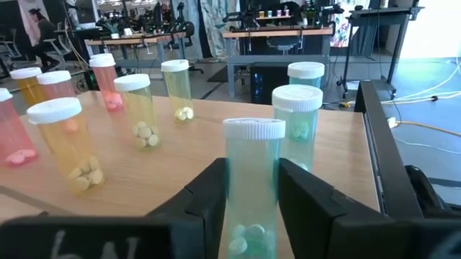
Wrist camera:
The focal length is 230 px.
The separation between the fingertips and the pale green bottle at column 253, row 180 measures 1.2 cm.
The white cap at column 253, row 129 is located 2.5 cm from the end effector's fingertips.
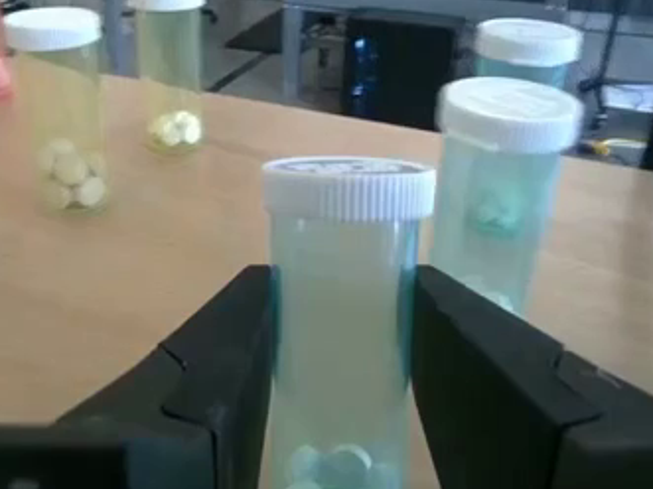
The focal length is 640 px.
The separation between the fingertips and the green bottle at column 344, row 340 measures 1.3 cm.
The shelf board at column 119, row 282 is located 8.3 cm from the end effector's fingertips.
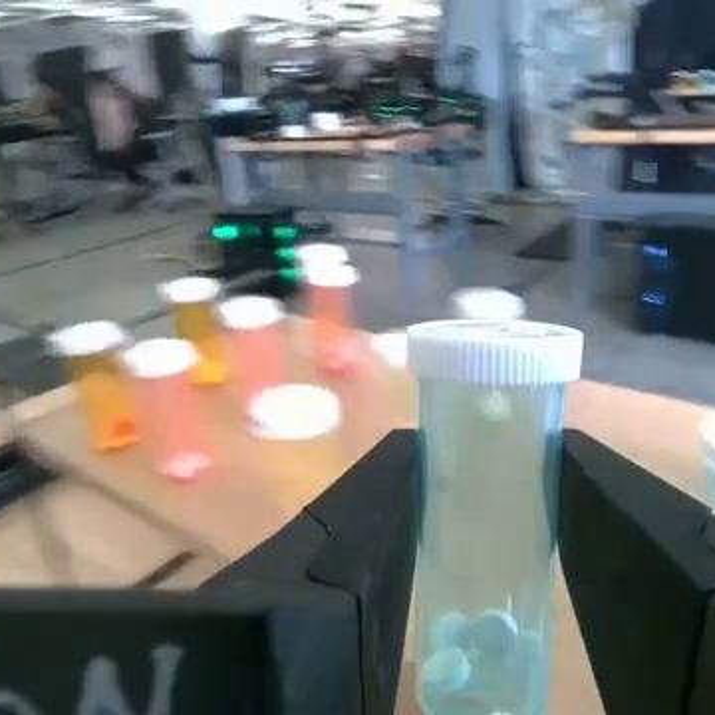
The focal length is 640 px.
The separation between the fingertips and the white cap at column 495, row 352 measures 2.5 cm.
